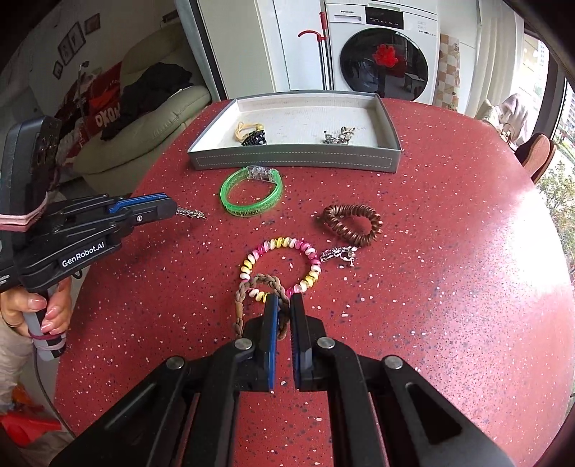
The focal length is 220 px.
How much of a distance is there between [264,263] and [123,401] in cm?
17.1

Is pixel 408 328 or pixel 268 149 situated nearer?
pixel 408 328

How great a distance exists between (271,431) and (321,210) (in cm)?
21.3

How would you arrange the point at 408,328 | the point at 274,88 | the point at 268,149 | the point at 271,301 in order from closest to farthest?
the point at 271,301
the point at 408,328
the point at 268,149
the point at 274,88

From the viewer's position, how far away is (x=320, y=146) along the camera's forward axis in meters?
0.237

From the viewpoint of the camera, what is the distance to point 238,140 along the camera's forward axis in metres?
0.332

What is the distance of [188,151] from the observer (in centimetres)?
28.1

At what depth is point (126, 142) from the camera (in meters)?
0.804

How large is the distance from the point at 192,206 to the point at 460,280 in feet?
1.044

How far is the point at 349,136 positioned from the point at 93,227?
0.310 meters

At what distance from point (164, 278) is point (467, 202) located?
14.69 inches

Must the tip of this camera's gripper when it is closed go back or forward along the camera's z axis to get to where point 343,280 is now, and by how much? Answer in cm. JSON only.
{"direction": "forward", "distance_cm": 5.5}

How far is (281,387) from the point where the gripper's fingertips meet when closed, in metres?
0.074

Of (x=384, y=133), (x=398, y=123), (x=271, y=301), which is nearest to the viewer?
(x=271, y=301)

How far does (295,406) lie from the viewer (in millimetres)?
135

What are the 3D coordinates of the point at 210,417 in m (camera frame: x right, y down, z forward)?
(-0.017, 0.042, 0.040)

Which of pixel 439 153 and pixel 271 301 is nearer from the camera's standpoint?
pixel 271 301

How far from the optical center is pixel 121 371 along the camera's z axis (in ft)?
0.531

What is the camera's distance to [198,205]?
26.5 cm

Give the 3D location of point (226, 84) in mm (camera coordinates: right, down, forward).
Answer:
(-275, -798, 859)

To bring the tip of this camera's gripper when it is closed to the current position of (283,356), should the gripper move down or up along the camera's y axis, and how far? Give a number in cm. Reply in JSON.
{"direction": "down", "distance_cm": 5.1}

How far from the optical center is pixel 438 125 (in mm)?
301

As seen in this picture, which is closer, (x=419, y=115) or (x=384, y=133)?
(x=384, y=133)

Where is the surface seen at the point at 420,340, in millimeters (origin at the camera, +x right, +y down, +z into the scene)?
(114, 78, 142)

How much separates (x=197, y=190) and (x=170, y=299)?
6.09 inches

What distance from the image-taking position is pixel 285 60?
0.925 m

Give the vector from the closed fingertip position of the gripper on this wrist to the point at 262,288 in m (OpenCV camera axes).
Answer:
(-0.018, 0.001, 0.063)
